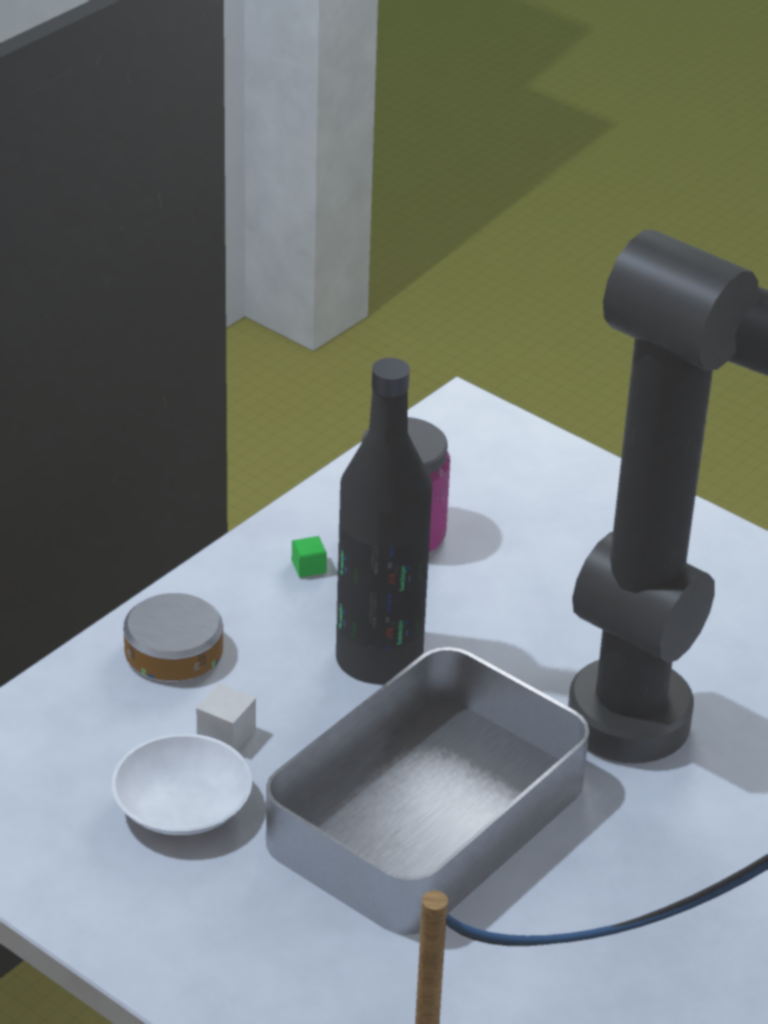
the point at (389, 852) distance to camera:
6.8 ft.
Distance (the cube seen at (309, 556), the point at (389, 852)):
1.2 ft.
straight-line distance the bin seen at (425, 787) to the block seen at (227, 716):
0.6 ft.
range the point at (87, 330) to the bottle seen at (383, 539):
2.0 ft.
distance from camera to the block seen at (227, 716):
7.0 ft.
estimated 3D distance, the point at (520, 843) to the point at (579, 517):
1.4 ft.
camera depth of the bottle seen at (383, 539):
7.0 ft.
